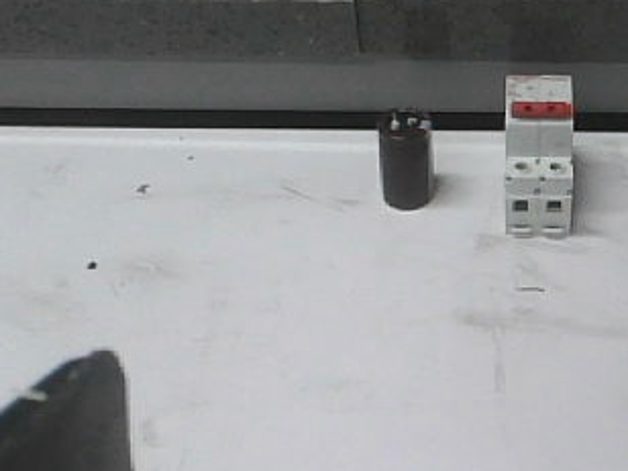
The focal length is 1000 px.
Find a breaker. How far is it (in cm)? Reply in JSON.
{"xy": [537, 111], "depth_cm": 52.1}
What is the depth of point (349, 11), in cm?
56.9
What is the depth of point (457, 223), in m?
0.557
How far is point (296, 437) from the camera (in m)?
0.449
